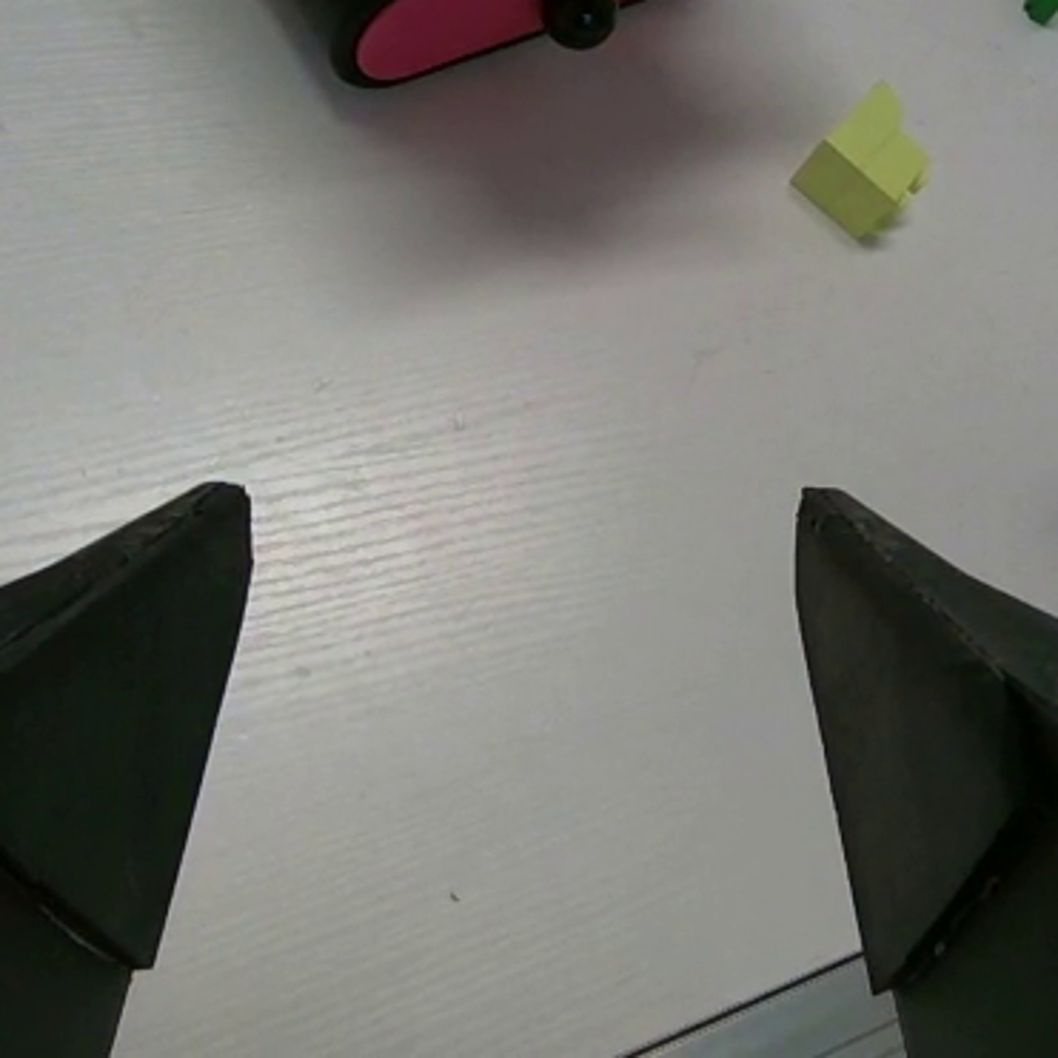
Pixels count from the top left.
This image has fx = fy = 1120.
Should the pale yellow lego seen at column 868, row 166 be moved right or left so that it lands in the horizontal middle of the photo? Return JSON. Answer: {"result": "left"}
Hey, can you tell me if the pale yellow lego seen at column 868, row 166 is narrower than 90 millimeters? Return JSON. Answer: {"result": true}
